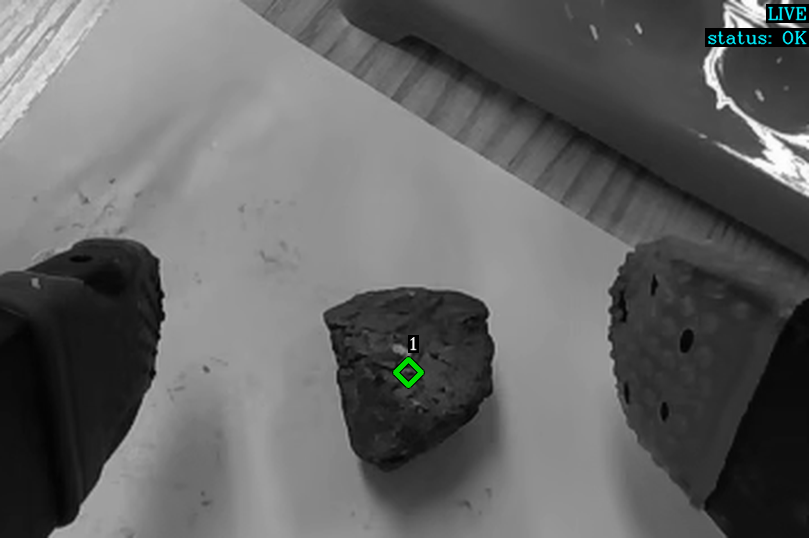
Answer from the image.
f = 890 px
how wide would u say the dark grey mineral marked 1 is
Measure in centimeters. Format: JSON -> {"result_cm": 2.1}
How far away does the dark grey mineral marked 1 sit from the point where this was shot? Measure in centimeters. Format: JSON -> {"result_cm": 11.8}
